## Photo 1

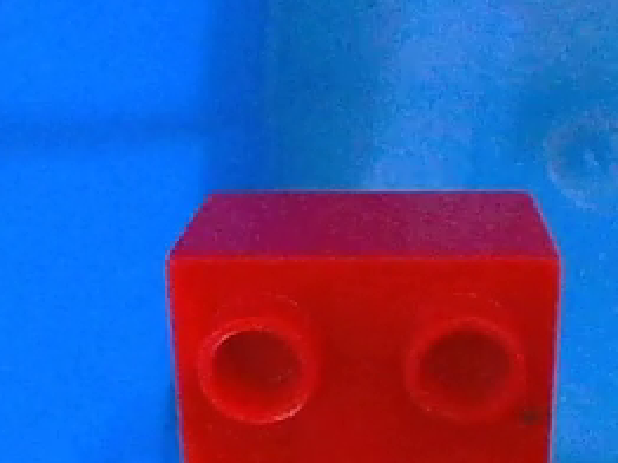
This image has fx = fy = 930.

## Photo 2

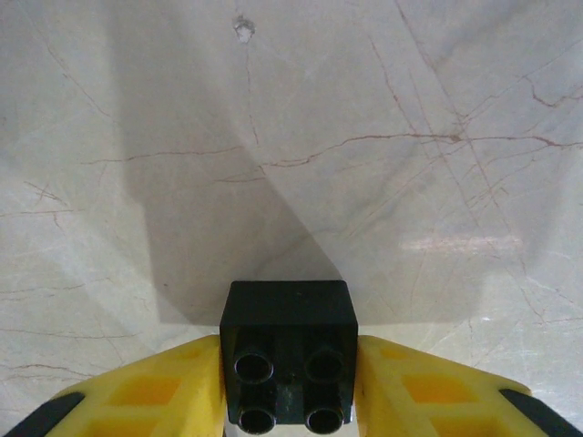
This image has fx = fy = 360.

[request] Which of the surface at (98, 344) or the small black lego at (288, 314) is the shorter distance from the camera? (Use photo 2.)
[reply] The closer one is the small black lego at (288, 314).
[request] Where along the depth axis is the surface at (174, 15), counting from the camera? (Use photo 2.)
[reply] I'd estimate 76 millimeters.
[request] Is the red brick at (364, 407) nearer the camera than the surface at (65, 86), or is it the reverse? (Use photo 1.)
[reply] Going with the red brick at (364, 407).
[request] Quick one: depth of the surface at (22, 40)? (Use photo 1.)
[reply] The surface at (22, 40) sits about 111 millimeters away.
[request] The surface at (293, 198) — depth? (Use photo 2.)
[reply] Roughly 90 millimeters from the viewpoint.
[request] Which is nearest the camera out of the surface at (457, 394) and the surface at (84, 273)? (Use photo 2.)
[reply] Pretty sure it's the surface at (457, 394).
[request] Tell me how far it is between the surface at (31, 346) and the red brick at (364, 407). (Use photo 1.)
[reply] Around 57 millimeters, point to point.
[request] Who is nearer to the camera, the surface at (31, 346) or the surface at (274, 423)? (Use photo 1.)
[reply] It's the surface at (274, 423).
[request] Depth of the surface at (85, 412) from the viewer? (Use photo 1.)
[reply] 131 millimeters.
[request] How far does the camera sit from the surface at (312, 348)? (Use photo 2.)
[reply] Close to 80 millimeters.
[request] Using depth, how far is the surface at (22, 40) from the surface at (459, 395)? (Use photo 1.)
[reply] Straight line: 68 millimeters.
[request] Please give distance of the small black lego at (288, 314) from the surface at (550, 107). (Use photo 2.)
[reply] Somewhere around 77 millimeters.
